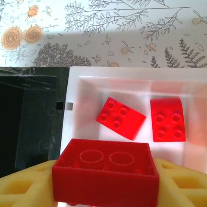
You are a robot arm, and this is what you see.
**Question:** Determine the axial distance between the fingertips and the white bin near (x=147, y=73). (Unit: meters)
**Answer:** 0.058 m

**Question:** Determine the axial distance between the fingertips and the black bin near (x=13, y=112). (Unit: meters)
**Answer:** 0.136 m

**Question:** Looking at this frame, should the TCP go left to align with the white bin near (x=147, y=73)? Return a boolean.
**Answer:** false

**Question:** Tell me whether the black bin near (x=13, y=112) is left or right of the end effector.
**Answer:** left

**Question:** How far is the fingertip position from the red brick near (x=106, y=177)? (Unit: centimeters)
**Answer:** 2.3 cm

